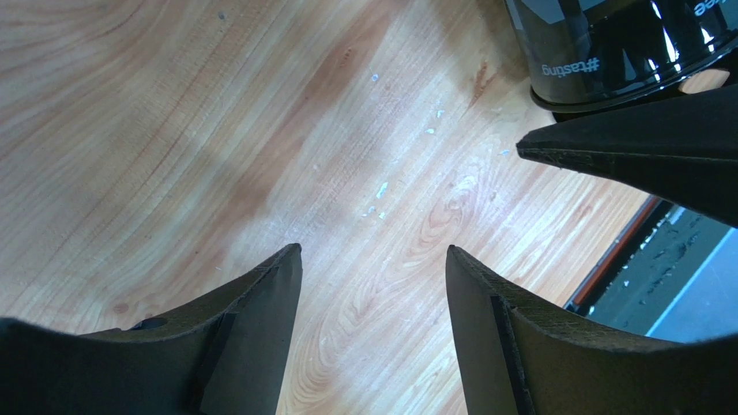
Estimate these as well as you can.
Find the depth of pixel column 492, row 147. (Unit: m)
0.211 metres
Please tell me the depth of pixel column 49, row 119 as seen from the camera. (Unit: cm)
12.3 centimetres
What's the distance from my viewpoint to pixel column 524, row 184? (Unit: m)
0.233 metres
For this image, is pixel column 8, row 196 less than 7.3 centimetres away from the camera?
no
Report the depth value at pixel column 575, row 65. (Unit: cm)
15.2 centimetres
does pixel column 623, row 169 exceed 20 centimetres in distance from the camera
no
